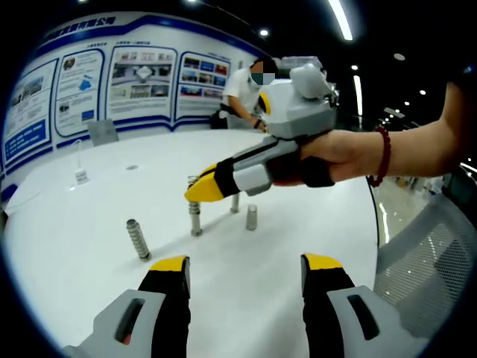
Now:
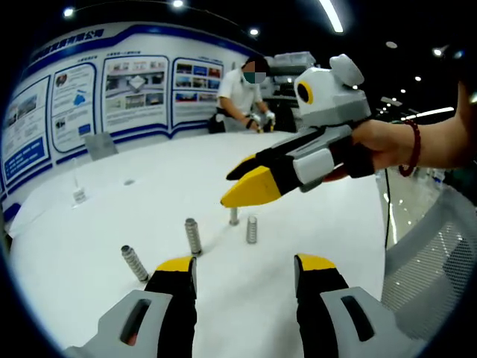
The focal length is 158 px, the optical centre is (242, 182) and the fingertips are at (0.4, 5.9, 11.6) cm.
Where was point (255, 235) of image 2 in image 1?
[254, 223]
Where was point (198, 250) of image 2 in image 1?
[199, 231]
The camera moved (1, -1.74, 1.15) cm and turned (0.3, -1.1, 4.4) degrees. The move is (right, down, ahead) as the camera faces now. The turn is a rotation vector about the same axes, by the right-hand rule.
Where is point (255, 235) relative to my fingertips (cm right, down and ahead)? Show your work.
In image 1: (254, 223)
Lens distortion: too large to triangulate
Estimated depth ≈ 22.7 cm
Right of the camera ≈ 2.0 cm
Down from the camera ≈ 7.9 cm
Offset = (right, down, depth) − fingertips = (2.0, 7.9, 22.7) − (0.4, 5.9, 11.6) = (1.6, 2.0, 11.1) cm
Between the fingers? no
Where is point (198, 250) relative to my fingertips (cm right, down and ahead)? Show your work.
In image 1: (199, 231)
Lens distortion: too large to triangulate
Estimated depth ≈ 19.4 cm
Right of the camera ≈ -5.9 cm
Down from the camera ≈ 9.1 cm
Offset = (right, down, depth) − fingertips = (-5.9, 9.1, 19.4) − (0.4, 5.9, 11.6) = (-6.3, 3.2, 7.8) cm
Between the fingers? no
